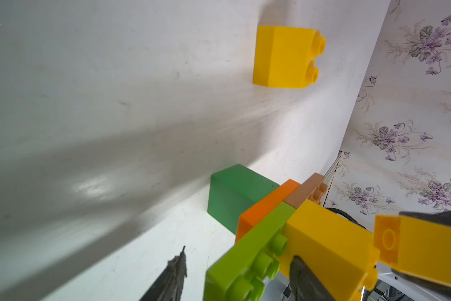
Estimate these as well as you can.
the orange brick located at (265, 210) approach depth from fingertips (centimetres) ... 2
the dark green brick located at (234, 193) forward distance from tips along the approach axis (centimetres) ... 4
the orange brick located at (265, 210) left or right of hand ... right
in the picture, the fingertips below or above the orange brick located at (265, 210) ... below
